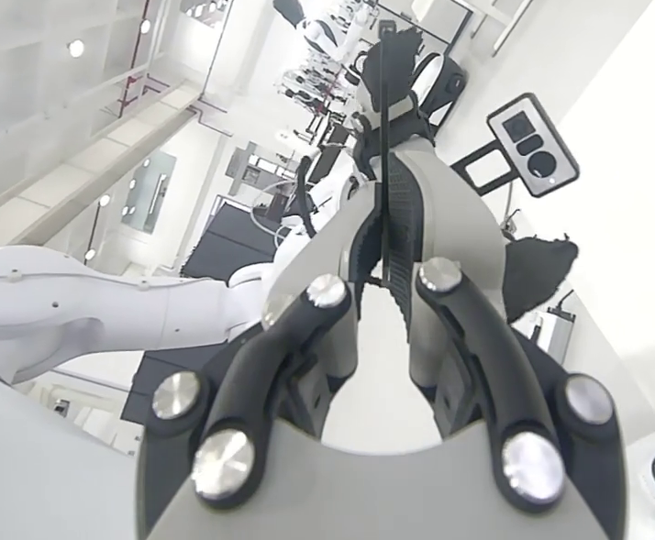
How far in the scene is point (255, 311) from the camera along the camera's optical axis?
576 millimetres

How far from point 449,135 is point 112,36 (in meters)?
6.231

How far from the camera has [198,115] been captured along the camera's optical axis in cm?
737.0

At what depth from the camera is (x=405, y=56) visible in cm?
16.2

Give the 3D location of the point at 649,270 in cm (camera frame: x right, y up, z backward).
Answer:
(33.6, -0.2, -39.2)

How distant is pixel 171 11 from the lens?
269.74 inches

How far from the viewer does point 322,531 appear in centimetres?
6.3

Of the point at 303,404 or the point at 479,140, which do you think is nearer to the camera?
the point at 303,404

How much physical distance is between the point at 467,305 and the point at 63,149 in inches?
308.15

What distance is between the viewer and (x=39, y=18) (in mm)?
5036

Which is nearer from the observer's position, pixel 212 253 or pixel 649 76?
pixel 649 76

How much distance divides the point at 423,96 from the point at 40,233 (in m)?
5.492

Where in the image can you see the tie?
(388, 135)

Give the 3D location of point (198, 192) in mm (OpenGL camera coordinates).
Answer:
(-2174, 1430, -7284)

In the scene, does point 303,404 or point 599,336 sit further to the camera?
point 599,336

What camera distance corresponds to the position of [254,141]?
7484 millimetres

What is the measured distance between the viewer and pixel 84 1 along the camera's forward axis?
544.4cm

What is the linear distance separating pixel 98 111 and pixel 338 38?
18.666 ft
